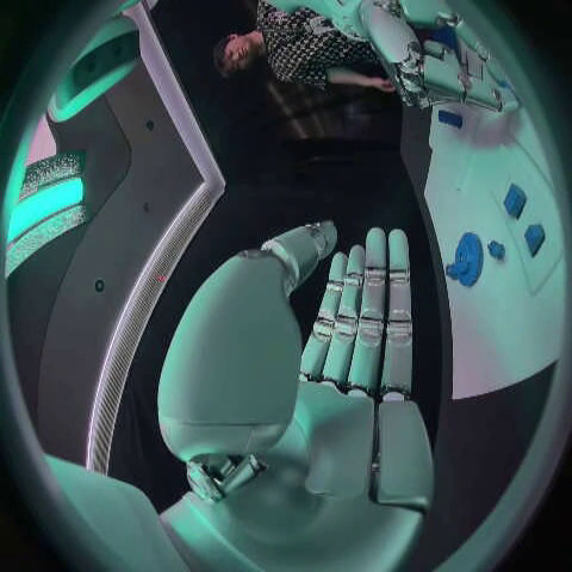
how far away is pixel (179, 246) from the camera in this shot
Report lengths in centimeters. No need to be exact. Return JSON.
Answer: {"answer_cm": 137}
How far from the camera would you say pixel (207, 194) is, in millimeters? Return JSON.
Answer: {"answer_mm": 1536}
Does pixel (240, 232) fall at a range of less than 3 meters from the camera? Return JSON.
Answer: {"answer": true}
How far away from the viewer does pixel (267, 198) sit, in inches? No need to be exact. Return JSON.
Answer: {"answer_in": 48}
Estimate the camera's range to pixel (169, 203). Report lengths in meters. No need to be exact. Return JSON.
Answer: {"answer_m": 1.23}
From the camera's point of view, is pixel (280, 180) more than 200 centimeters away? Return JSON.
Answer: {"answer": false}
